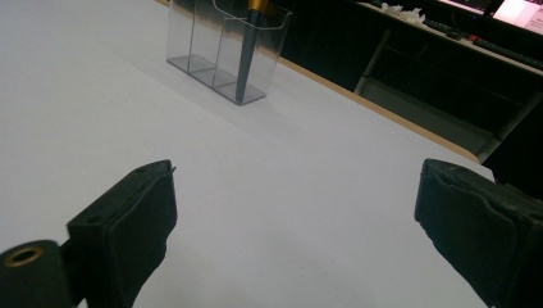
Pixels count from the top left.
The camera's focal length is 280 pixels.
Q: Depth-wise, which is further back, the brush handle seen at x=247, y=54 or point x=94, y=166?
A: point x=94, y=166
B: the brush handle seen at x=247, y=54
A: B
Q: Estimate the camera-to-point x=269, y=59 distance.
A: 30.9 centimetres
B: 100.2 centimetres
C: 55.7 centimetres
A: A
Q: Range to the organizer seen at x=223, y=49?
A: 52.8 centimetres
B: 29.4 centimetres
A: B
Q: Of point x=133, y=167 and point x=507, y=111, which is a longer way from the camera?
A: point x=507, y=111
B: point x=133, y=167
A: A
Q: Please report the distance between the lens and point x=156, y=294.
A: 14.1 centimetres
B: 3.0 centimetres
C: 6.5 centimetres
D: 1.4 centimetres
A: A
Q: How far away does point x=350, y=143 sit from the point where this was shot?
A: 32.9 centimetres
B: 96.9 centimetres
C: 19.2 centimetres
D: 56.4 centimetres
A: A
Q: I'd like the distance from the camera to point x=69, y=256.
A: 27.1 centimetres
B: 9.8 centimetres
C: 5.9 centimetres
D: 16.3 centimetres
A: C
